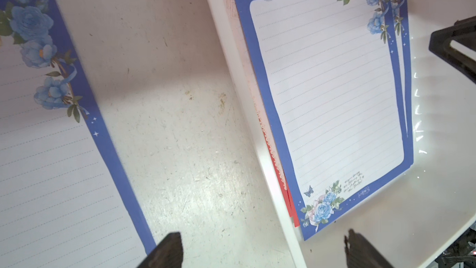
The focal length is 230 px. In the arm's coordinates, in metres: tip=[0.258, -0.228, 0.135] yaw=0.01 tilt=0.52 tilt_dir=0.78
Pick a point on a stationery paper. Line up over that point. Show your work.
Stationery paper: at (319, 33)
Going straight down, the gripper lands at: (211, 162)
Gap right in the picture: about 0.106 m
Gap up in the picture: about 0.111 m
Picture right, in the arm's axes = (cos(yaw), sin(yaw)) = (cos(0.01), sin(0.01)) = (1.000, 0.010)
Picture up, in the arm's axes = (-sin(yaw), cos(yaw)) = (-0.010, 1.000)
Move = gap right * picture right + gap up * picture up = 0.106 * (1.000, 0.010) + 0.111 * (-0.010, 1.000) = (0.105, 0.112) m
Target = tip + move = (0.258, -0.228) + (0.105, 0.112) = (0.363, -0.116) m
Length of the move = sqrt(0.105^2 + 0.112^2) = 0.154 m
Lined up already (within 0.02 m)? 0.154 >= 0.02, so no
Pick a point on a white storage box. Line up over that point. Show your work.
White storage box: at (417, 215)
Going straight down, the gripper lands at: (211, 162)
Gap right in the picture: about 0.237 m
Gap up in the picture: about -0.080 m
Picture right, in the arm's axes = (cos(yaw), sin(yaw)) = (cos(0.01), sin(0.01)) = (1.000, 0.010)
Picture up, in the arm's axes = (-sin(yaw), cos(yaw)) = (-0.010, 1.000)
Move = gap right * picture right + gap up * picture up = 0.237 * (1.000, 0.010) + (-0.080) * (-0.010, 1.000) = (0.238, -0.078) m
Target = tip + move = (0.258, -0.228) + (0.238, -0.078) = (0.496, -0.306) m
Length of the move = sqrt(0.238^2 + (-0.078)^2) = 0.250 m
Lined up already (within 0.02 m)? 0.250 >= 0.02, so no
